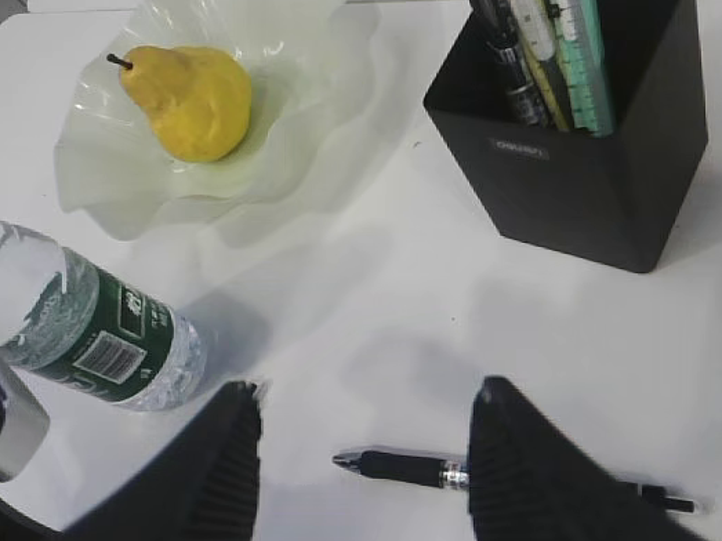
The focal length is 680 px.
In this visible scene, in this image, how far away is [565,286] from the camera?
0.303m

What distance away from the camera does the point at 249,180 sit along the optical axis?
1.427 ft

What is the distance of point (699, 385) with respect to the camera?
0.854 feet

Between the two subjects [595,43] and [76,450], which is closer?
[595,43]

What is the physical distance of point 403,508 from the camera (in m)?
0.294

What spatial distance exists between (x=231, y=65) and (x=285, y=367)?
201 millimetres

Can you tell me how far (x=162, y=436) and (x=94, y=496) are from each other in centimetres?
5.1

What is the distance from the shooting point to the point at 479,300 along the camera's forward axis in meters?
0.321

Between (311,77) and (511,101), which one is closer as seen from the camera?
(511,101)

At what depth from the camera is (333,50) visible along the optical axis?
42.1 cm

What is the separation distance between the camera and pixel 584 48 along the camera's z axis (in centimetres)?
25.4

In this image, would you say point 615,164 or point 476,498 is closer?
point 476,498

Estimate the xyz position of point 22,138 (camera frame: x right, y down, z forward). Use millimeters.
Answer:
(-299, -117, 603)

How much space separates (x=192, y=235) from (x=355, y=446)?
193mm

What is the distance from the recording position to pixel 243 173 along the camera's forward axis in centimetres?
43.9

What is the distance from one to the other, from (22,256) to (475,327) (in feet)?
0.669

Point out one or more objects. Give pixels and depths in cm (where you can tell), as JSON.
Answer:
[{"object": "yellow pear", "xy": [189, 102], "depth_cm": 41.0}, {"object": "black pen holder", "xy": [597, 171], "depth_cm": 22.7}, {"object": "water bottle", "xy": [87, 333]}, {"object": "ruler", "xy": [580, 36], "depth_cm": 25.2}, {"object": "clear plate", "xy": [291, 36]}]

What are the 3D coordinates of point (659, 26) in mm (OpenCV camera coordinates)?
(110, -90, 249)
